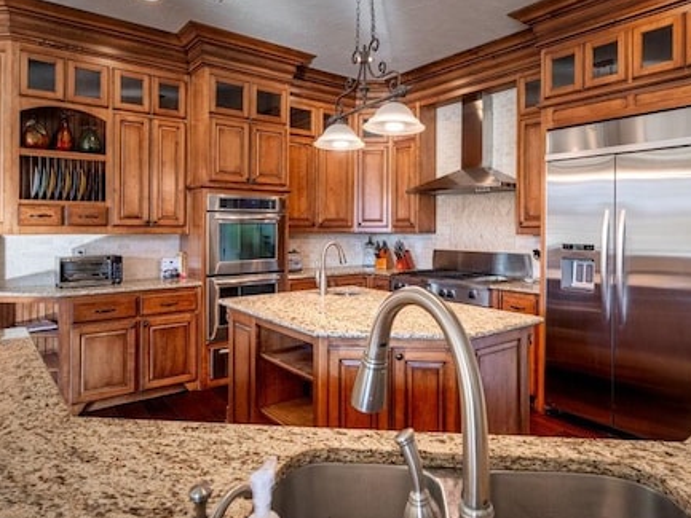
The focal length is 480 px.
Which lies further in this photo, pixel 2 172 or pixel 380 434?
pixel 2 172

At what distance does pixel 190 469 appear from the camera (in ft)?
2.55

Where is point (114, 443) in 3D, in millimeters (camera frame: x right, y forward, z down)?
(-388, 859, 312)

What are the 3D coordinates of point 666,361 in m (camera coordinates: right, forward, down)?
(1.78, 2.57, 0.56)

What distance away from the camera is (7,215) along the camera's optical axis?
338 cm

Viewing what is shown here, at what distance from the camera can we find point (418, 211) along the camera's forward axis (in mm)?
4677

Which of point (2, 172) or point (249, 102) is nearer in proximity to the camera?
point (2, 172)

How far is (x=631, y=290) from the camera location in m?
2.69

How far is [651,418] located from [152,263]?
151 inches

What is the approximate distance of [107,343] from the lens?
3.52 m

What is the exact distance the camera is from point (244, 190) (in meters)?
4.02

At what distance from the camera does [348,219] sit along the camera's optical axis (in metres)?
4.84

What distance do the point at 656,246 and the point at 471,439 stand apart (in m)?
2.54

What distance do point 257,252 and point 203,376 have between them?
106 centimetres

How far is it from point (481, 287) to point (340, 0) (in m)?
2.23

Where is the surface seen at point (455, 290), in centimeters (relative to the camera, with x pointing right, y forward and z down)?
(90, 386, 25)

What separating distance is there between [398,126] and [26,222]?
2670mm

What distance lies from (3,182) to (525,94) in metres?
3.73

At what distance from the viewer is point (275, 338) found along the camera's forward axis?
268 centimetres

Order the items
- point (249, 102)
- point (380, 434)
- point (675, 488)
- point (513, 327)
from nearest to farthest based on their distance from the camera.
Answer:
point (675, 488) → point (380, 434) → point (513, 327) → point (249, 102)

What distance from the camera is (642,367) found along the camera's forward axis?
8.77 feet

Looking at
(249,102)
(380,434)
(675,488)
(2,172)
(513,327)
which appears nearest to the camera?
(675,488)

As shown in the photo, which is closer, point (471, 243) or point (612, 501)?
point (612, 501)
